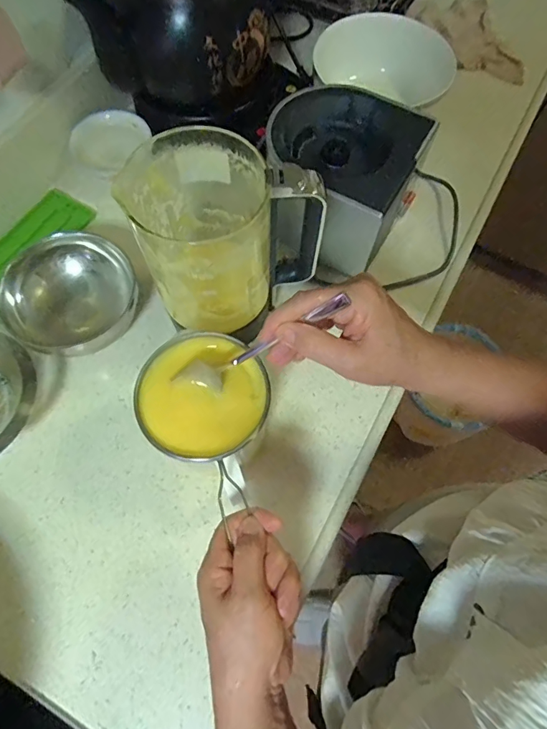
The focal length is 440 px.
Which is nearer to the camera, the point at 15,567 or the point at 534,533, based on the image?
the point at 534,533

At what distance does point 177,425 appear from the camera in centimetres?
39.6

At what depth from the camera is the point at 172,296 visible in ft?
1.494

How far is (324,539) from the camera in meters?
0.472

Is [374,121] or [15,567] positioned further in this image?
[374,121]

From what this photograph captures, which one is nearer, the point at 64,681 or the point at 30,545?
the point at 64,681

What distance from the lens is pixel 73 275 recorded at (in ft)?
1.791

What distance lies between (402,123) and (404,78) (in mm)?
237

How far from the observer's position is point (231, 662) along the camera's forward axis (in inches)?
11.96

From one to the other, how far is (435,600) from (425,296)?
41.6 cm

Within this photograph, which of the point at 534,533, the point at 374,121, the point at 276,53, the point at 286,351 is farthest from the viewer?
the point at 276,53

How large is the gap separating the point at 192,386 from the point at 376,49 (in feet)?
2.098

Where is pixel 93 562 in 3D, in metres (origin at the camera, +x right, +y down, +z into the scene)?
(-0.192, 0.210, 0.472)

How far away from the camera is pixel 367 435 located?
0.516m

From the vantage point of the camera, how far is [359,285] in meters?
0.312

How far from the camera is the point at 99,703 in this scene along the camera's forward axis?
16.69 inches

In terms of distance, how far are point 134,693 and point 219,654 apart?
193 mm

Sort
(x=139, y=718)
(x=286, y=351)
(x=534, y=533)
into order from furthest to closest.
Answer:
(x=139, y=718) > (x=286, y=351) > (x=534, y=533)

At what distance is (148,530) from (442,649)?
32.7 centimetres

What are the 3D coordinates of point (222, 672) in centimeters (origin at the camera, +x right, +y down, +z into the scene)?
(-3.5, 21.1, 30.4)

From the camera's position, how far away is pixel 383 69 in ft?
2.340

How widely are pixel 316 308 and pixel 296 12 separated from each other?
771 mm

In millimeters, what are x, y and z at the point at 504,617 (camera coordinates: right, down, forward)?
(119, 130, 229)
